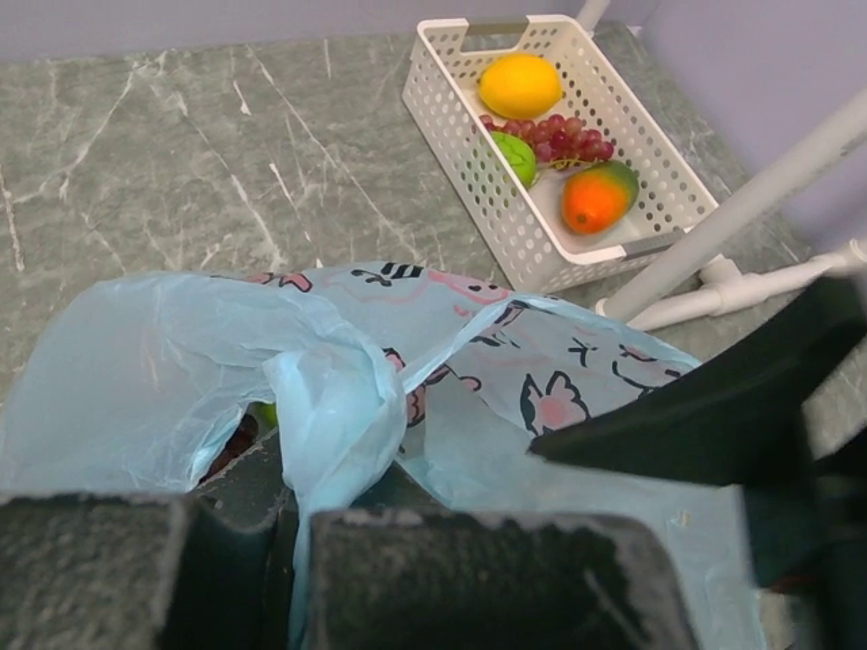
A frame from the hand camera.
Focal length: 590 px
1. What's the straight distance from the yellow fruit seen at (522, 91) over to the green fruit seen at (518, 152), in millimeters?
120
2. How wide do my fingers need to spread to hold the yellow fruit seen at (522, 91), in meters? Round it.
0.09
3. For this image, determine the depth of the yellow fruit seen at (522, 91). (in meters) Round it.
0.62
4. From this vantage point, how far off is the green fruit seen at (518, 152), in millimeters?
541
